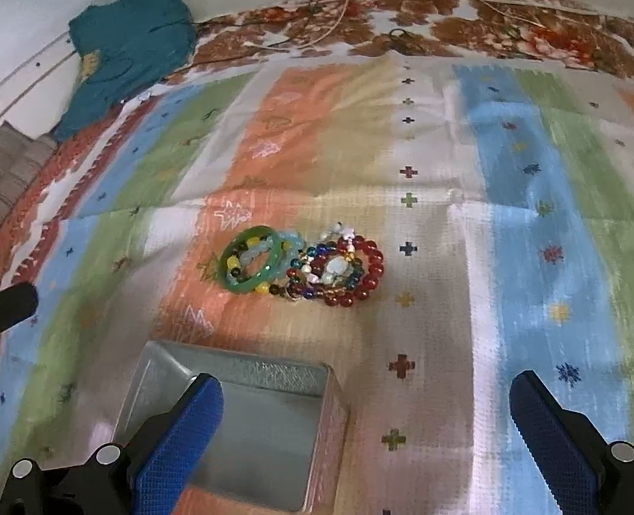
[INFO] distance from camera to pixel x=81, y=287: 39 cm
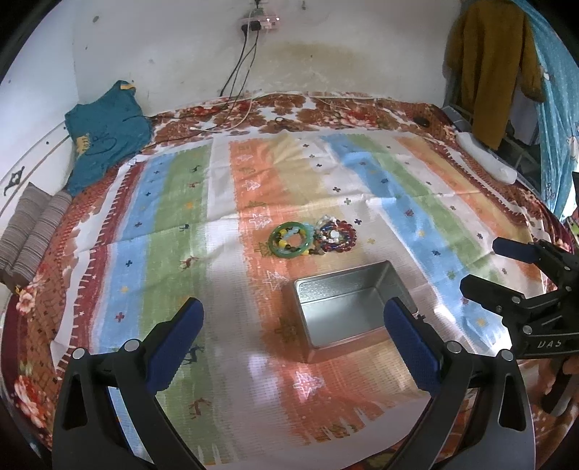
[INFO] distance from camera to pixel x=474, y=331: 27 cm
